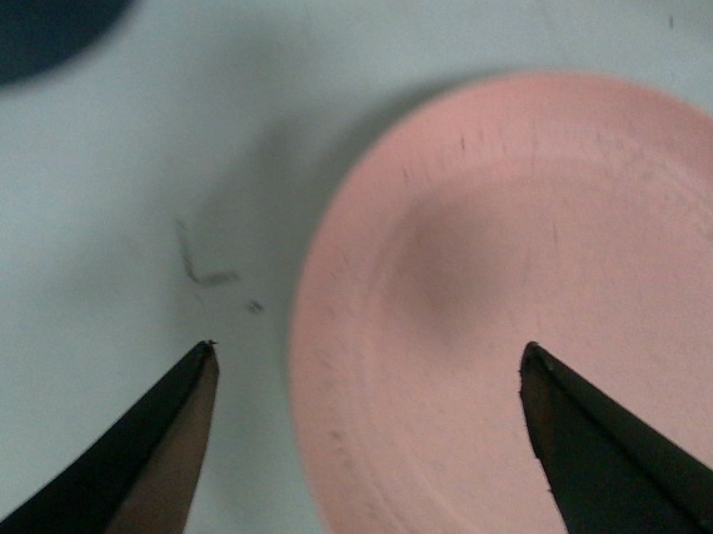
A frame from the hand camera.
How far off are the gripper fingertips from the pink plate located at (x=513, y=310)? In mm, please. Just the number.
139
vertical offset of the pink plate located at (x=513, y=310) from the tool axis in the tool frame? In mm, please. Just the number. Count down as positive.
65
